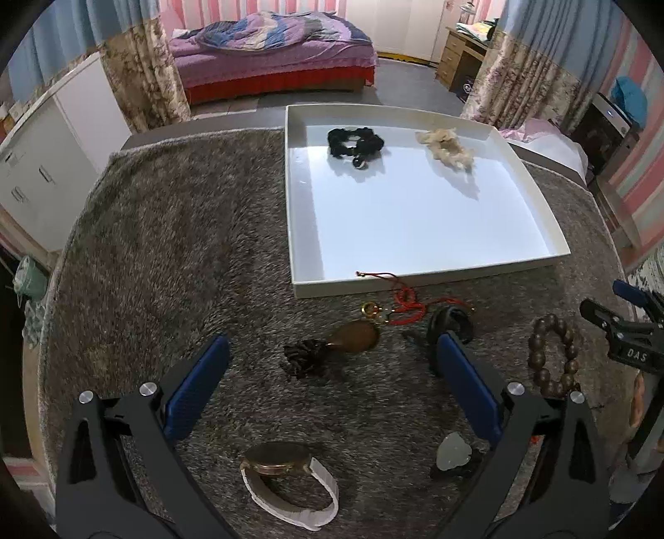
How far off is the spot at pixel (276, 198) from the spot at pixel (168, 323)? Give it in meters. 0.157
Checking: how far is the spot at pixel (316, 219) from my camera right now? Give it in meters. 0.238
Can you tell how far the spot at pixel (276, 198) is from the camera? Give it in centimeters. 24.8
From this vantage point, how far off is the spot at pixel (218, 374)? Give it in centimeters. 9.7
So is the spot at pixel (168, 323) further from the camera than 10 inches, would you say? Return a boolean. false
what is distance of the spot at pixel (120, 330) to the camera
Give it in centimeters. 17.3
